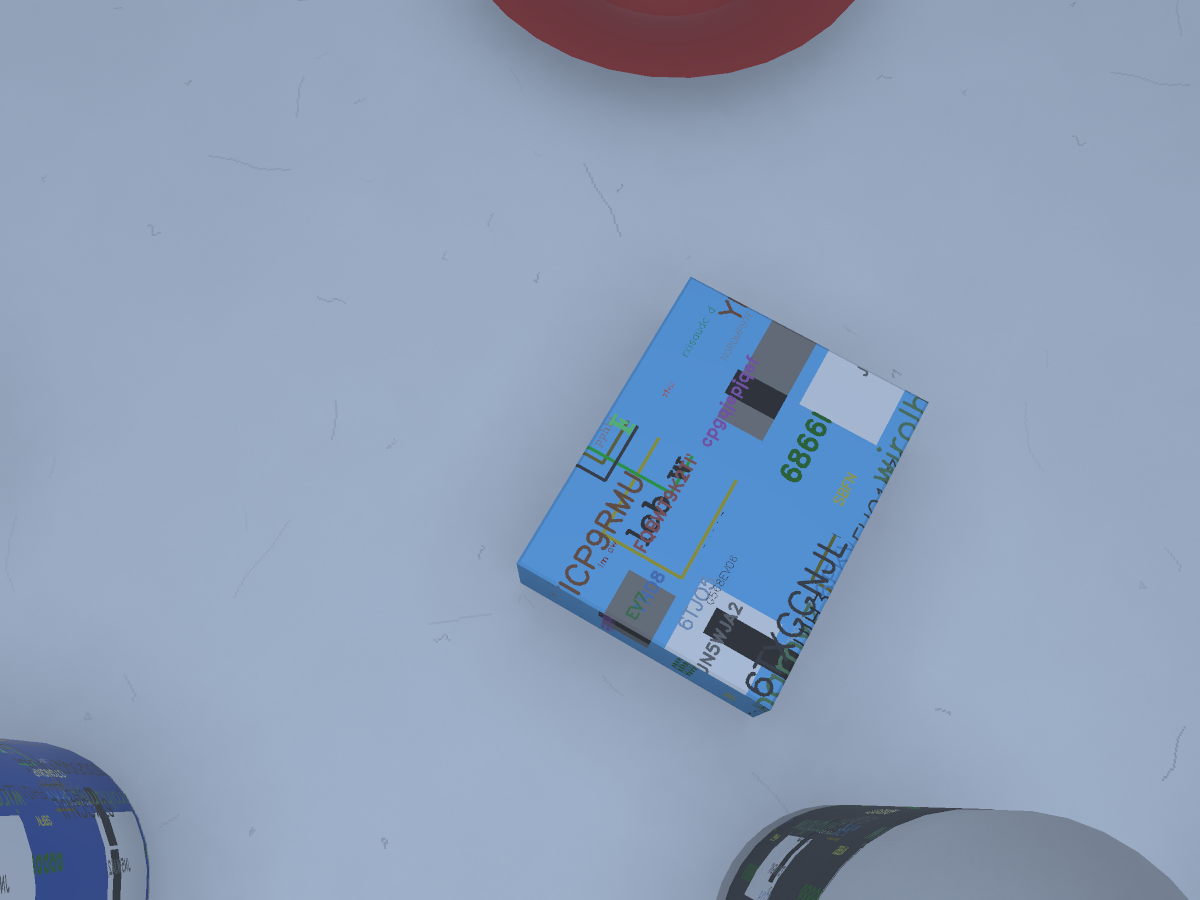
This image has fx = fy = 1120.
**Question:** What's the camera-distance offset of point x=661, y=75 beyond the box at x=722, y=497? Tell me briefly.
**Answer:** My estimate is 0.053 meters.

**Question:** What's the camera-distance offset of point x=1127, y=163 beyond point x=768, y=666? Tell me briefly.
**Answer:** My estimate is 0.078 meters.

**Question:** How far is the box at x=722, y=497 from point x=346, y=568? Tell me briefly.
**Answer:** Somewhere around 0.105 meters.

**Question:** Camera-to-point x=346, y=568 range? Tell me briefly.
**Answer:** Approximately 0.306 meters.

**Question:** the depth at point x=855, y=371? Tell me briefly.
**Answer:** The camera is 0.297 meters from point x=855, y=371.

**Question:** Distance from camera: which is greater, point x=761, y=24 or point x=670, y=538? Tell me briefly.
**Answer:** Farther: point x=761, y=24

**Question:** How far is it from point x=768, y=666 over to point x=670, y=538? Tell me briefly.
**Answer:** My estimate is 0.040 meters.

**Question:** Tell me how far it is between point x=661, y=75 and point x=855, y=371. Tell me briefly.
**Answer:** ~0.113 meters

